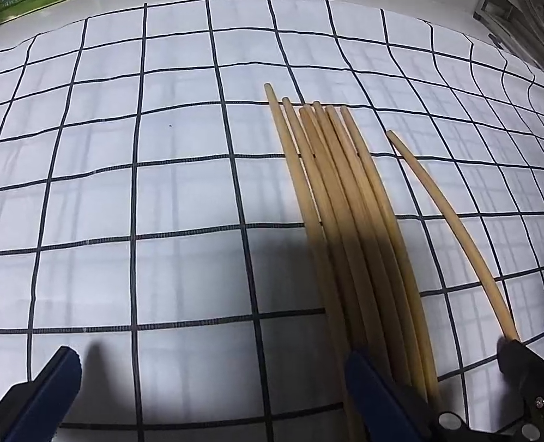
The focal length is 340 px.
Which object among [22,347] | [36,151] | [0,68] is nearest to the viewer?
[22,347]

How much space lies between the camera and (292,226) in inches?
5.69

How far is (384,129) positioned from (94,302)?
0.587 feet

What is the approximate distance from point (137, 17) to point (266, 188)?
17.3cm

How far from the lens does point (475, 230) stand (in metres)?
0.16

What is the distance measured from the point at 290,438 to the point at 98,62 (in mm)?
237

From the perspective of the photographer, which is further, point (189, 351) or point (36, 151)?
point (36, 151)

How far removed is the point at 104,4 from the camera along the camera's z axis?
0.25 meters

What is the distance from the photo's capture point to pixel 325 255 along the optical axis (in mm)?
140

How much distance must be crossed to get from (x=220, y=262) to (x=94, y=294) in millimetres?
53

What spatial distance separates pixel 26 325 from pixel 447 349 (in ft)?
0.60

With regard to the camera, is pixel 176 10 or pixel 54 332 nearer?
pixel 54 332

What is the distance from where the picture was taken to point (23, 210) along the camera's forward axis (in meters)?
0.13

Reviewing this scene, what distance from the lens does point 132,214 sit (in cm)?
13.7

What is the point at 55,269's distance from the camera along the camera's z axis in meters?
0.12

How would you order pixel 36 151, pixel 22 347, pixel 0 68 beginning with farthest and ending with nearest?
pixel 0 68 → pixel 36 151 → pixel 22 347

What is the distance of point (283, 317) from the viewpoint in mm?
125

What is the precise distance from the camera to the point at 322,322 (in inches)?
4.96

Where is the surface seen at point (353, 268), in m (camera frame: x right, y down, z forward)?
(0.035, 0.020, 0.138)

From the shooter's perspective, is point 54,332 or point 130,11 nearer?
point 54,332

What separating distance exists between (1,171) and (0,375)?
0.365 feet

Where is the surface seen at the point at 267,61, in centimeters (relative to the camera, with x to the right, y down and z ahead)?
(0.1, -10.5, 20.2)

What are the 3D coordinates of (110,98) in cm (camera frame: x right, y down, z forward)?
(-9.1, -7.5, 17.1)
